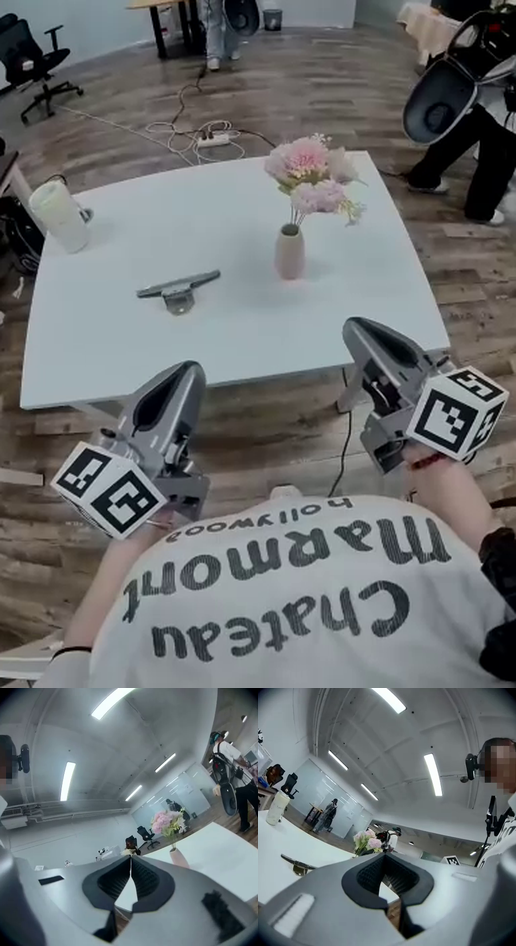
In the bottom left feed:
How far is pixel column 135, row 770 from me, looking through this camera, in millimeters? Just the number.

3610

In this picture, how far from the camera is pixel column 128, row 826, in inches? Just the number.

196.2

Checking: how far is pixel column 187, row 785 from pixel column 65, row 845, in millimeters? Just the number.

6263

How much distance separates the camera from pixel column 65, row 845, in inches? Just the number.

89.9

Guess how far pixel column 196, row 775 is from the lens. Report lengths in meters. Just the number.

2.914

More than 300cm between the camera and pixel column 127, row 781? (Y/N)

Y

